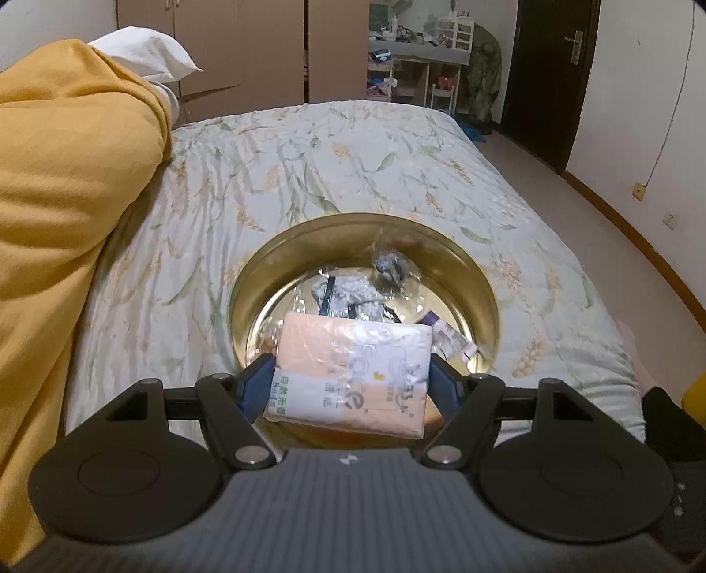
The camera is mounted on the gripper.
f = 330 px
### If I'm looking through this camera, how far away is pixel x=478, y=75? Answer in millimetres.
It's roughly 2330 millimetres from the lens.

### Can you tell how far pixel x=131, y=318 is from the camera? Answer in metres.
Roughly 0.359 metres from the viewpoint.

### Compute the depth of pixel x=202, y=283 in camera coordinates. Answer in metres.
It's about 0.398 metres away.

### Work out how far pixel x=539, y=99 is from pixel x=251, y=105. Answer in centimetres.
That's roughly 219.8 centimetres.

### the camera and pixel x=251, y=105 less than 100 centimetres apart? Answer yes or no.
No

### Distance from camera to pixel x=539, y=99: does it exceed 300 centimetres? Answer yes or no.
No

